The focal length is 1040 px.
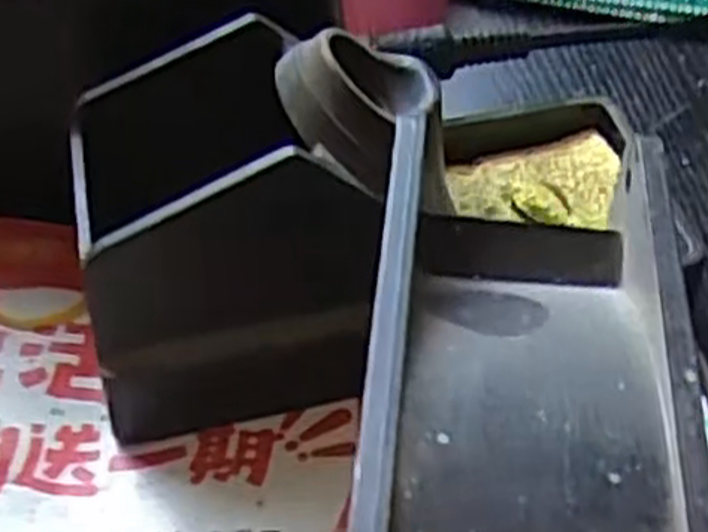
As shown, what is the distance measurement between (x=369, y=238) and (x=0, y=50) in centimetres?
11.5

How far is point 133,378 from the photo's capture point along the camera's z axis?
0.811 feet

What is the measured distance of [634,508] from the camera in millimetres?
109

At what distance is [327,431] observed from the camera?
0.257m

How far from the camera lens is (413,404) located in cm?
11.6

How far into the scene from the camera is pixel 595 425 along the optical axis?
0.380 feet

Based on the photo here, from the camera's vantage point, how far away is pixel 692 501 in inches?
4.24

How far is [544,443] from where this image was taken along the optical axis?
11.4cm

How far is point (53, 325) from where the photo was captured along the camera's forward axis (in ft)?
0.914

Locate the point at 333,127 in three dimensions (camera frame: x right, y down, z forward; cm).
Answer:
(-0.4, -3.0, 23.1)

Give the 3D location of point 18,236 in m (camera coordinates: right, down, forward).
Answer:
(-0.092, -0.008, 0.299)

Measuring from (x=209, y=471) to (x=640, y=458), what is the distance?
0.154 metres

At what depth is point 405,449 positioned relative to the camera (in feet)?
0.369

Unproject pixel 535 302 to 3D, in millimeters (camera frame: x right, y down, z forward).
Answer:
(25, 5, 140)

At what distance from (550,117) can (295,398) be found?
0.379ft

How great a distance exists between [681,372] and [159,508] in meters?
0.156
